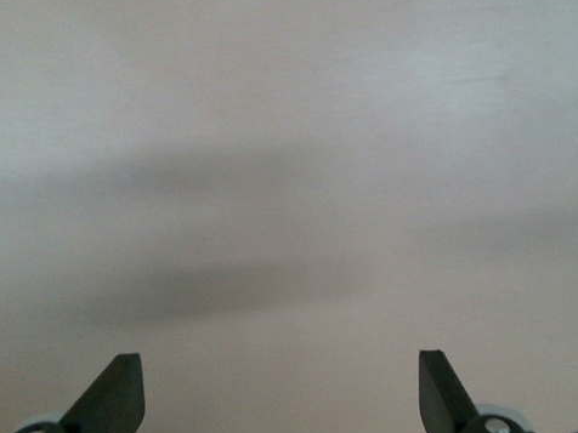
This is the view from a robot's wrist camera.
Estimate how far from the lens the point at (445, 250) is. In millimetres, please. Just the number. 341
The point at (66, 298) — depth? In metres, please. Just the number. 0.367
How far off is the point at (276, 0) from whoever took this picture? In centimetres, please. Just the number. 31.8
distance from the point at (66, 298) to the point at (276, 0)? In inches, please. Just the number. 10.6
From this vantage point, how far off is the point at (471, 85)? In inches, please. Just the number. 12.5
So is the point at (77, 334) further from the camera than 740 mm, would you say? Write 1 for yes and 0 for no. 0
